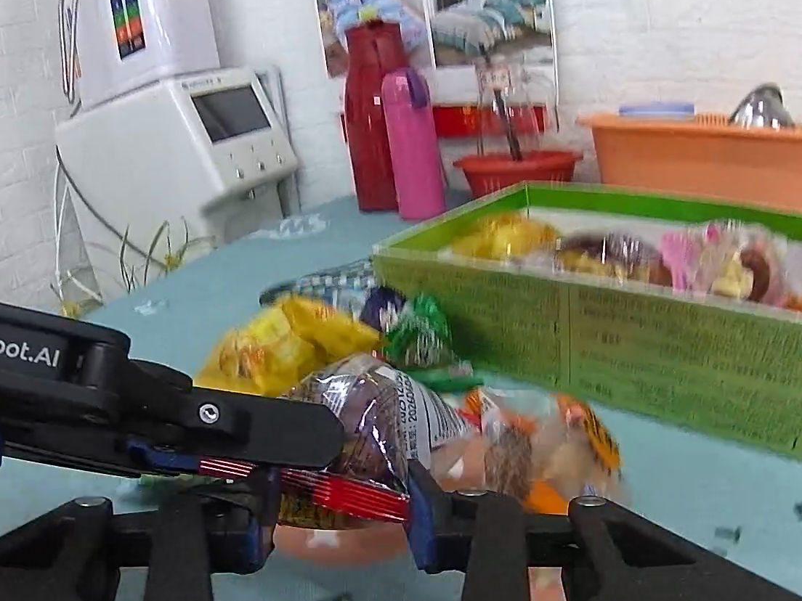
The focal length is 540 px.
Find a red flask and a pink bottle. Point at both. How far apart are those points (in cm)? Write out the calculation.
Red flask: at (375, 44), depth ≈ 68.2 cm
Pink bottle: at (415, 155), depth ≈ 64.2 cm
Difference across the image ≈ 19.0 cm
Depth difference = 68.2 - 64.2 = 4.0 cm
Straight-line distance = sqrt(difference across the image^2 + depth difference^2) = sqrt(19.0^2 + 4.0^2) = 19.4 cm
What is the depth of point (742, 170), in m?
0.403
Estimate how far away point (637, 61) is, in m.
0.604
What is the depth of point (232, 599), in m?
0.186
